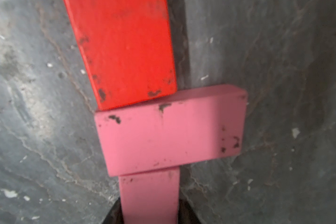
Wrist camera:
Relative to the jaws, the side-to-side position of the pink block at pixel <150, 219> is 0.002 m to the left.
